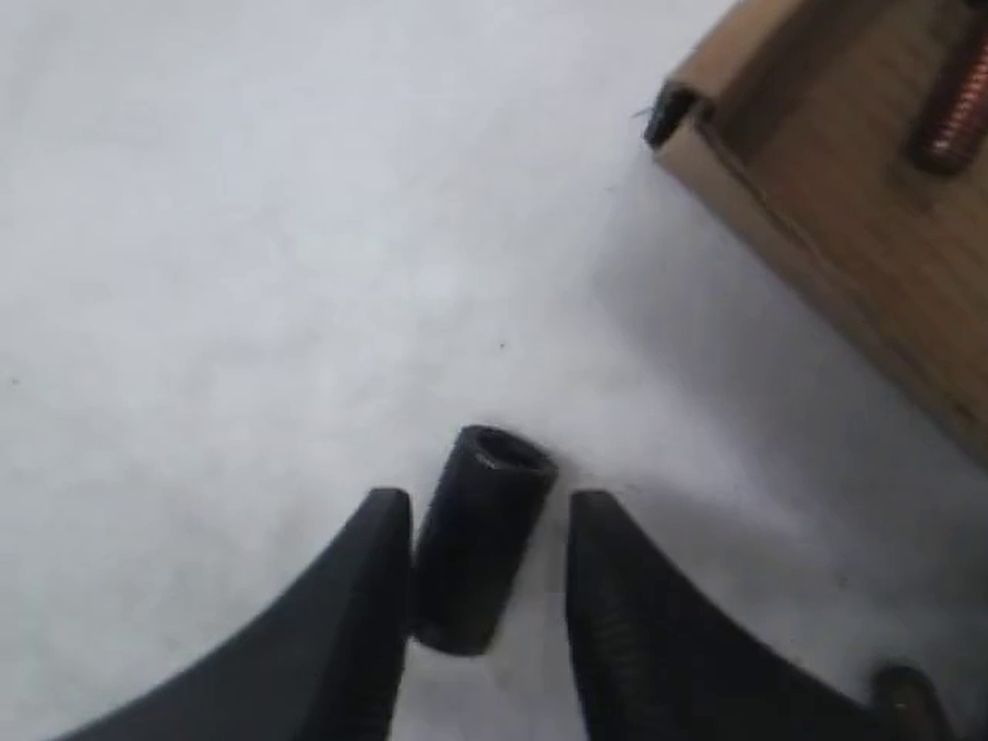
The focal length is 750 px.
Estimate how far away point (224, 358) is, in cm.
13.6
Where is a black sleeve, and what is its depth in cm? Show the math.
Position in the image: (476, 541)
Opposite edges: (430, 647), (516, 435)
Apparent size = √((516 − 430)² + (647 − 435)²) = 229 px
Actual size ≈ 3.6 cm
Depth = focal length × actual size ÷ apparent size = 750 × 3.6 ÷ 229 = 11.8 cm
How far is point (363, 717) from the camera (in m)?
0.08
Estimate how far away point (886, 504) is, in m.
0.13
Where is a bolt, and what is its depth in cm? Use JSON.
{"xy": [957, 101], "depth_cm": 11.5}
